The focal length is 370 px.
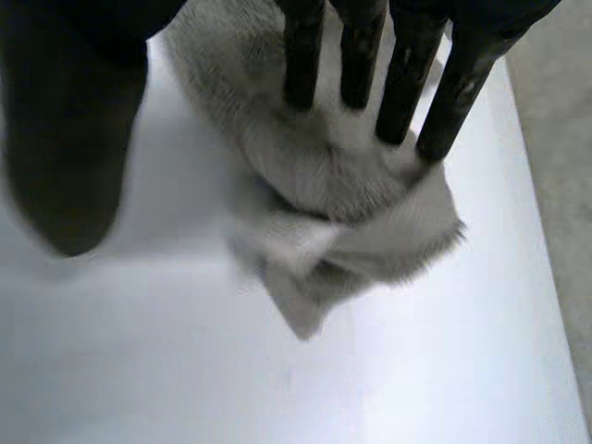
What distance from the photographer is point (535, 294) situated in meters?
0.546

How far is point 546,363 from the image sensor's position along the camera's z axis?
1.717 ft

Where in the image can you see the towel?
[351,204]

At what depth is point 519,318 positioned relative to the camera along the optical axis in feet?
1.663

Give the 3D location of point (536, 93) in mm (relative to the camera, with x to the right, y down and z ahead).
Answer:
(428, -220, 633)

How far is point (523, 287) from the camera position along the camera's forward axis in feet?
1.740

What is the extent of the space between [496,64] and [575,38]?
119 millimetres

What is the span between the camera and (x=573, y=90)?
59.5cm

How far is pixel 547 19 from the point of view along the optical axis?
0.628 m

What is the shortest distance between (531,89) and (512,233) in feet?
0.933

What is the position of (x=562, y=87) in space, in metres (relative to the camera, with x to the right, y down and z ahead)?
(0.453, -0.221, 0.605)

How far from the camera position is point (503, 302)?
492 millimetres

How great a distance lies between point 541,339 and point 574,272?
0.133 metres

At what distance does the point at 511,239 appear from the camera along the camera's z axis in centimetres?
53.9

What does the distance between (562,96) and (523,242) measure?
26.4 centimetres
